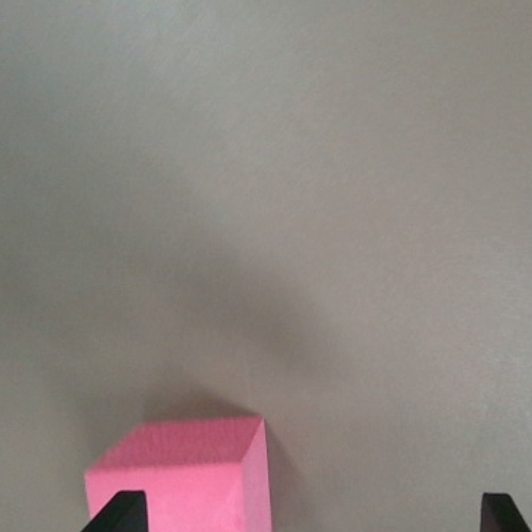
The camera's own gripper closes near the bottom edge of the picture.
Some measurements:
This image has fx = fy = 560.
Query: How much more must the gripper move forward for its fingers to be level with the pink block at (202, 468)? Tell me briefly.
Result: Roughly 4.6 cm ahead of the tips.
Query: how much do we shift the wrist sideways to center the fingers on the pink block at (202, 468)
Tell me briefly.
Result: Maybe 4.5 cm left.
